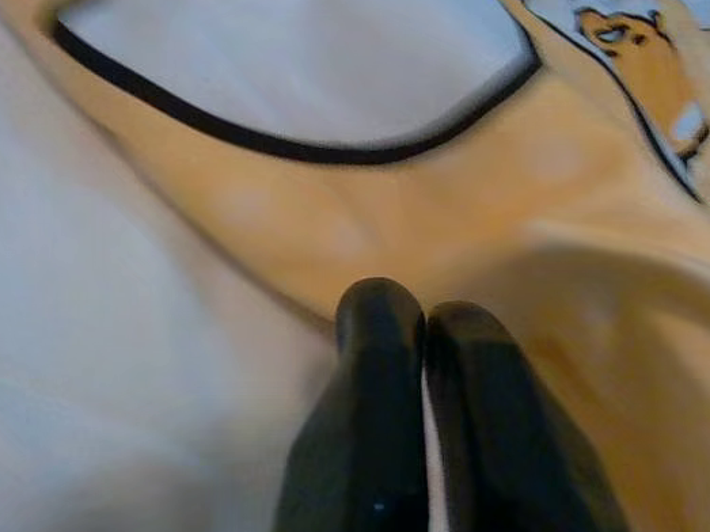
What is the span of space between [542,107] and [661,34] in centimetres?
26.8

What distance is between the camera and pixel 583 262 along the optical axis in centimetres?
11.1

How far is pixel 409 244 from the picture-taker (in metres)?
0.14

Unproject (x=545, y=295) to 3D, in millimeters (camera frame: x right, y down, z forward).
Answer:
(42, 7, 119)

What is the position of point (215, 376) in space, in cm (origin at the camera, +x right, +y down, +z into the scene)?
(-3.3, 2.6, 13.1)

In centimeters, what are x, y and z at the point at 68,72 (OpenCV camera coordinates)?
(-7.7, -5.2, 15.1)

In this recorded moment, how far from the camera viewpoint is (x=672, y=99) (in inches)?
11.45

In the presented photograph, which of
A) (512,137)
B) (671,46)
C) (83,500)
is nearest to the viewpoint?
(83,500)

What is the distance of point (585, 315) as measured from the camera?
11.7 centimetres

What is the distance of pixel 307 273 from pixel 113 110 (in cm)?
6.8

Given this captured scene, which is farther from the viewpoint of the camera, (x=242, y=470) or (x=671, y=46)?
(x=671, y=46)

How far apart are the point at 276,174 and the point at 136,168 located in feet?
0.13

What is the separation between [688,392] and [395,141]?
0.298ft

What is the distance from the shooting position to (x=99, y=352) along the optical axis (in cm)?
12.5

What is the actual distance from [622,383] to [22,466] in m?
0.12

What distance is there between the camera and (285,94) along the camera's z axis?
0.502 feet

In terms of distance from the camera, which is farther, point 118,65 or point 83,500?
point 118,65

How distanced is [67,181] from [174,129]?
1.15 inches

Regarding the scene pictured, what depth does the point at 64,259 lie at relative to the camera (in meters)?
0.13

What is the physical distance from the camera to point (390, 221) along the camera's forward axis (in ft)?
0.47

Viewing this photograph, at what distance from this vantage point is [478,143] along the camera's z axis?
0.463ft

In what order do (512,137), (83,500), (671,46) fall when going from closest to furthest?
(83,500) < (512,137) < (671,46)

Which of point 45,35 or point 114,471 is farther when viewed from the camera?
point 45,35
